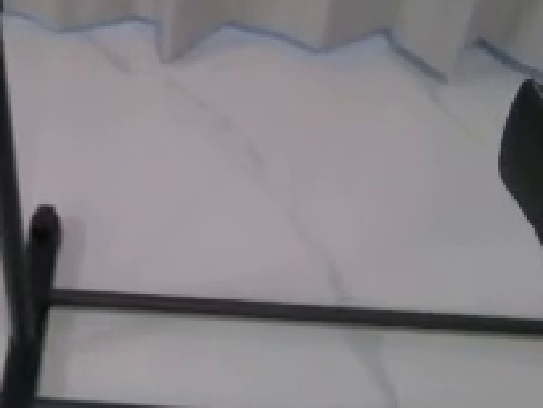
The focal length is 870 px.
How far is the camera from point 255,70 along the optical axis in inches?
52.76

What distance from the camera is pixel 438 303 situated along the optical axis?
3.544ft

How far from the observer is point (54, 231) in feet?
3.36

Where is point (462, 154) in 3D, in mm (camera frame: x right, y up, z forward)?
(261, 72, 1271)

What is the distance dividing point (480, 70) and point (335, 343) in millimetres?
600

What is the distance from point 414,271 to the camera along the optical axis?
1106 millimetres

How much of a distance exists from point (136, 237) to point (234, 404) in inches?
9.93

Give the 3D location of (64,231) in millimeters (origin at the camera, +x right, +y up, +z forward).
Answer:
(-261, -36, 1058)

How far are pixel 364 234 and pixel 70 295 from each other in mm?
388

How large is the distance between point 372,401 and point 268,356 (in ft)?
0.39

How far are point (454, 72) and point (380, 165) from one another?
0.26 metres

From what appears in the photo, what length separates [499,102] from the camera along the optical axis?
1330mm

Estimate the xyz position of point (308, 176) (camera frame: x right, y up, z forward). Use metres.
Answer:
(0.046, 0.039, 1.196)

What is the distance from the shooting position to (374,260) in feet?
3.64

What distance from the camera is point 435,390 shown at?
0.99 metres

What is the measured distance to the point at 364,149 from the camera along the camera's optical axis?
1246 millimetres

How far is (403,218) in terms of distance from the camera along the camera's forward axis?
3.831 feet
